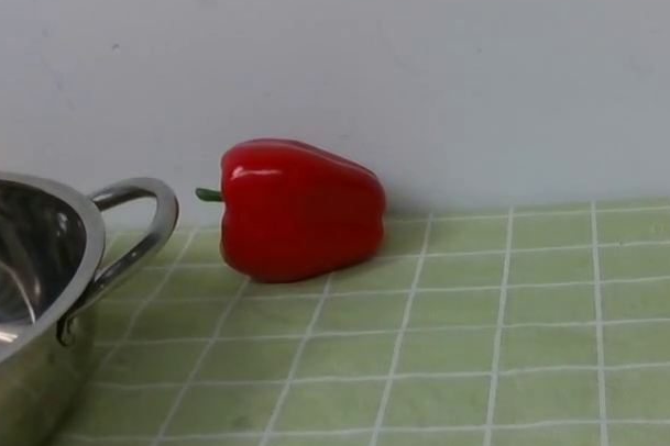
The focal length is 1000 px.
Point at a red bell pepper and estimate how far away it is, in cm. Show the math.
Pixel: (305, 199)
Opposite edges: (221, 228), (377, 178)
Apparent size = sqrt((377 - 221)^2 + (228 - 178)^2) = 164 px
Physical size: about 8.5 cm
Depth = focal length * physical size / apparent size = 1000 * 8.5 / 164 = 51.8 cm
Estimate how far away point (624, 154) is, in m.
0.548
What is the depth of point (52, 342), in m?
0.360
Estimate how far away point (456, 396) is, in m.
0.396
